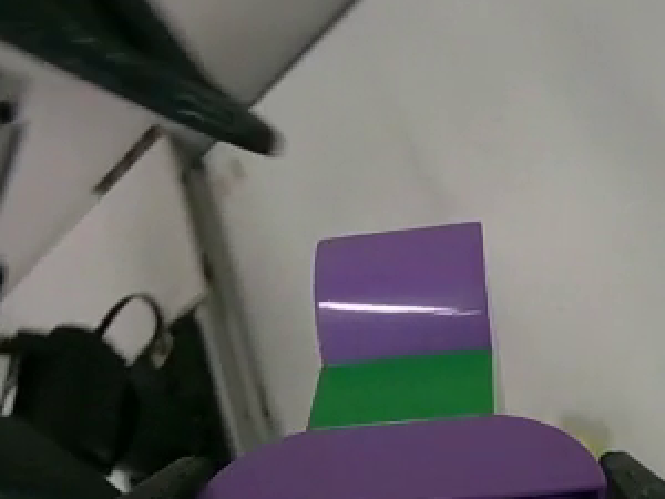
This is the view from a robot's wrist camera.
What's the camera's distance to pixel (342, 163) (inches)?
25 inches
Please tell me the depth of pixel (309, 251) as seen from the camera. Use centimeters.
63 centimeters
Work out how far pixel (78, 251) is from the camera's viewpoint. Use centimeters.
85 centimeters
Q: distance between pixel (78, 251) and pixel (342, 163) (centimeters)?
32 centimeters
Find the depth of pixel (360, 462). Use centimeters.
13 centimeters
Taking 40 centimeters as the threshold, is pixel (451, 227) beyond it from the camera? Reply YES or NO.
NO
